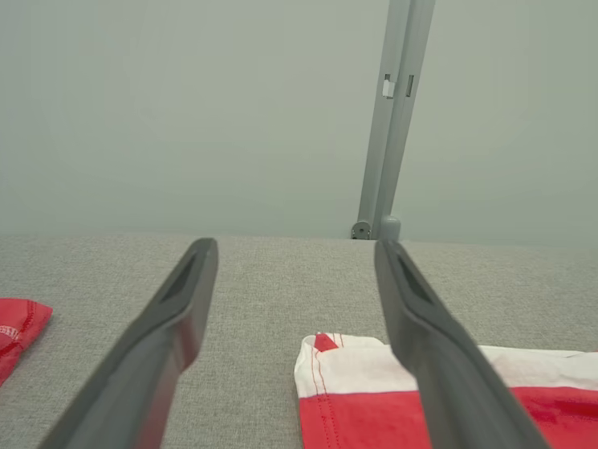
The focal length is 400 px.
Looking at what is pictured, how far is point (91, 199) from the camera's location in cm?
69.8

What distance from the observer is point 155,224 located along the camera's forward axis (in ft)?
2.39

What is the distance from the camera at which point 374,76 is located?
2.080 ft

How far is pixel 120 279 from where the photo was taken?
0.33 metres

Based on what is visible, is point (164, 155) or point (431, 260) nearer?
point (431, 260)

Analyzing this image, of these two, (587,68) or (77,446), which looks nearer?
(77,446)

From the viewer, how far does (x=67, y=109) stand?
0.62m

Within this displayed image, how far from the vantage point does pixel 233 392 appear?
0.779 feet

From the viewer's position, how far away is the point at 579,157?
73.1 centimetres

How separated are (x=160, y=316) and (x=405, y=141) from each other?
682mm

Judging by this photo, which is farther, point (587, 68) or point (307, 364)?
point (587, 68)

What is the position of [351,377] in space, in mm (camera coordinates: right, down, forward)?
(31, 91, 232)

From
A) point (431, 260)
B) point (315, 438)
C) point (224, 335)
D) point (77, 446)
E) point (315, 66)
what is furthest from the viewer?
point (315, 66)

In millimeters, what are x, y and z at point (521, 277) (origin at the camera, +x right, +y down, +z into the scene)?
(214, 51, 384)

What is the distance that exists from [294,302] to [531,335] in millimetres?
184

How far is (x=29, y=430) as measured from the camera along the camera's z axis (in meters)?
0.21

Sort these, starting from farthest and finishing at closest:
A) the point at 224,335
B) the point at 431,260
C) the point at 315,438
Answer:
1. the point at 431,260
2. the point at 224,335
3. the point at 315,438

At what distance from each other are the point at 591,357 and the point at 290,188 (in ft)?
1.75

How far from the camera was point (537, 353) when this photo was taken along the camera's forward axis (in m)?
0.24

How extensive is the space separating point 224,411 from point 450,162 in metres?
0.63

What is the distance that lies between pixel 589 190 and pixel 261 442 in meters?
0.82

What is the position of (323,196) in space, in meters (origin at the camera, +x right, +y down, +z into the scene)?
(0.046, -0.052, 0.726)

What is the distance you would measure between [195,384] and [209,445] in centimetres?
4.2
